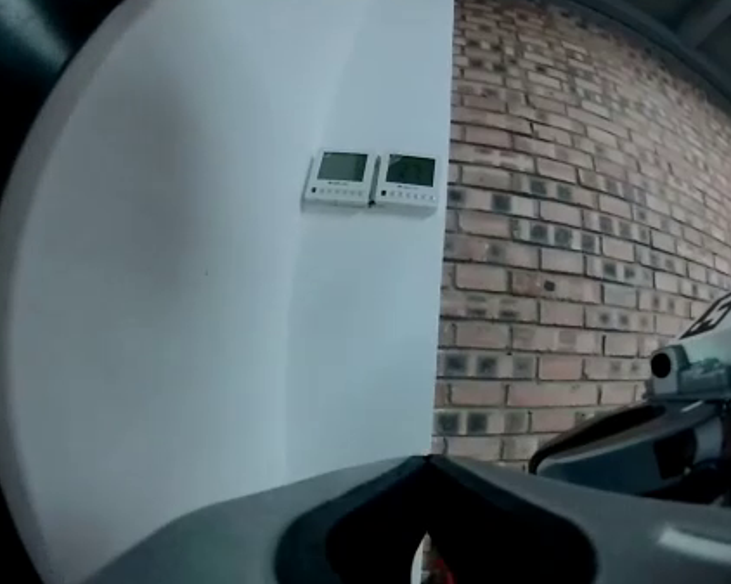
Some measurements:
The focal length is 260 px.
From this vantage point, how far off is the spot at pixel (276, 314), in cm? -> Relative to the camera, the spot at pixel (276, 314) sits at a depth of 32.4 cm.
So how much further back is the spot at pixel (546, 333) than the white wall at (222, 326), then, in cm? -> The camera's distance to the spot at pixel (546, 333) is greater than its distance to the white wall at (222, 326) by 23.9 cm.
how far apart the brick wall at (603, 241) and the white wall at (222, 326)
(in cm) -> The segment joining the brick wall at (603, 241) and the white wall at (222, 326) has a length of 75.9 cm.
